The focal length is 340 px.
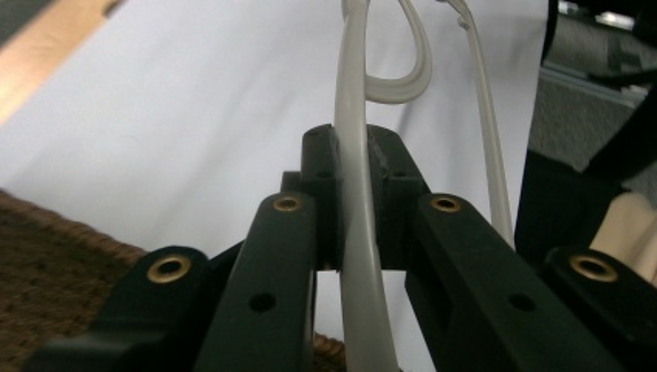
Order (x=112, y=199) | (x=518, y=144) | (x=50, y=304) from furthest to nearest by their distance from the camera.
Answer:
(x=518, y=144) → (x=112, y=199) → (x=50, y=304)

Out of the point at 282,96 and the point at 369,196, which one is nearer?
the point at 369,196

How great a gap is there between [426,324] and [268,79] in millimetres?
340

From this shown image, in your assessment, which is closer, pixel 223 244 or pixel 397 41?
pixel 223 244

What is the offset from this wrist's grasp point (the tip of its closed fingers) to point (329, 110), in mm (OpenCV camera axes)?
(-4, -75, 248)

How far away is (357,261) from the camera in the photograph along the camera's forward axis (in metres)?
0.08

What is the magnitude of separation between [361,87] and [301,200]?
50 mm

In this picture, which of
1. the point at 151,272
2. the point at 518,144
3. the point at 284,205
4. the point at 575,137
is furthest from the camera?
the point at 575,137

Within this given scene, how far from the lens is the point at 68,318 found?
259 mm

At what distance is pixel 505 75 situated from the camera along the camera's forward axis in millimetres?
392

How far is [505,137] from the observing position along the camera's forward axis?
0.35 metres

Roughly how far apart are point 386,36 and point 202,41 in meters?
0.22

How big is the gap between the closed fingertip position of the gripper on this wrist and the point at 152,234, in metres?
0.25

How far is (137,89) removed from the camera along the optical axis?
35.5cm

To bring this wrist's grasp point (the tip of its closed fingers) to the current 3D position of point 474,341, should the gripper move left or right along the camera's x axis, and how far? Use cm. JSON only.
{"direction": "right", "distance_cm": 1.9}

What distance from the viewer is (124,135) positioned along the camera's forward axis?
33.1 cm

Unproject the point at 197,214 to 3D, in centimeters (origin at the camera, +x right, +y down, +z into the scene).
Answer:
(-11.8, 2.5, 30.1)

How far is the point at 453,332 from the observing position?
6.1cm

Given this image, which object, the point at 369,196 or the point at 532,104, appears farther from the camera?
the point at 532,104

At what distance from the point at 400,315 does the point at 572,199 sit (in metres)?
0.25

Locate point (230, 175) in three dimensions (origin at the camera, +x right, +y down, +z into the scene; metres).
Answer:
(-0.093, -0.010, 0.319)

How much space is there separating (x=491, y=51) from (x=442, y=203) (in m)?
0.40

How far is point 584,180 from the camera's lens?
0.39 metres

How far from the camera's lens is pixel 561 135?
109.4 centimetres

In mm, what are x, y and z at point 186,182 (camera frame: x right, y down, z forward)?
(-133, -4, 314)

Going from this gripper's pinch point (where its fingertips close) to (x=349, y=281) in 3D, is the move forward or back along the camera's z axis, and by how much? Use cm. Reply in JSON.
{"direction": "back", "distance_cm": 2.7}
